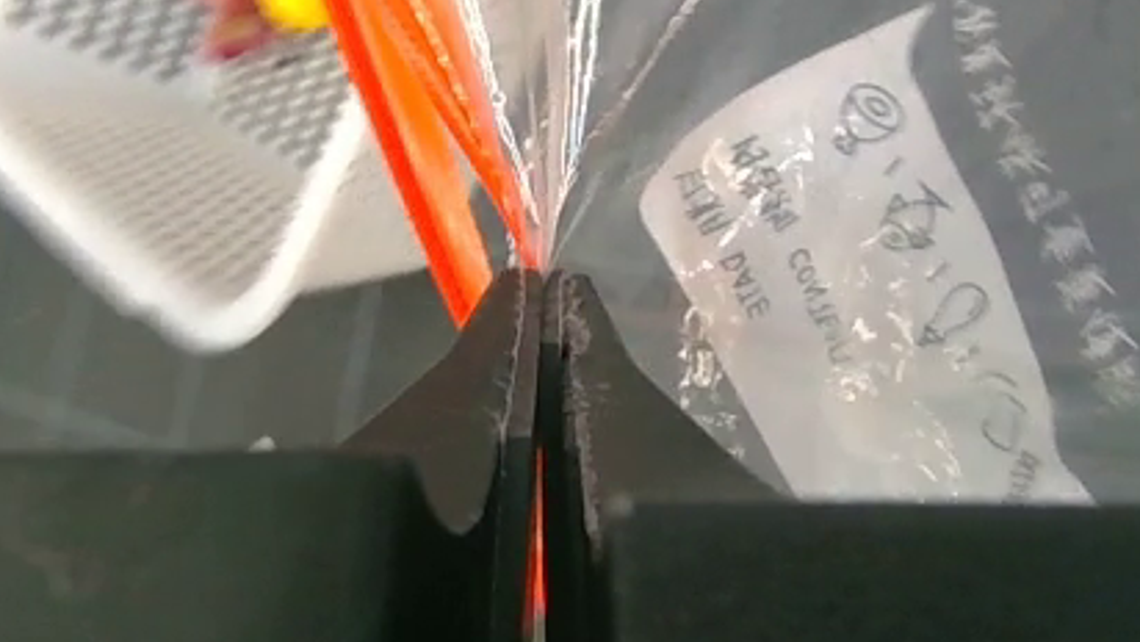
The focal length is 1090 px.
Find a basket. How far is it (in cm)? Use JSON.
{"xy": [206, 192], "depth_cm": 43.4}
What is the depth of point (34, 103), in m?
0.463
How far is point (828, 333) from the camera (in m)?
0.327
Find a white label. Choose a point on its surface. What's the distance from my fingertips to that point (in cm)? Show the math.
Where the fingertips would meet: pixel (542, 301), depth ≈ 14.9 cm
White label: pixel (814, 219), depth ≈ 33.7 cm
Forward = object depth − fingertip depth = 33.7 − 14.9 = 18.8 cm
Right of the fingertips ≈ 8.1 cm
Down from the fingertips ≈ -0.2 cm
Straight-line distance = √(forward² + right² + down²) = √(18.8² + 8.1² + (-0.2)²) = 20.5 cm
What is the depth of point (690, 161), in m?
0.367
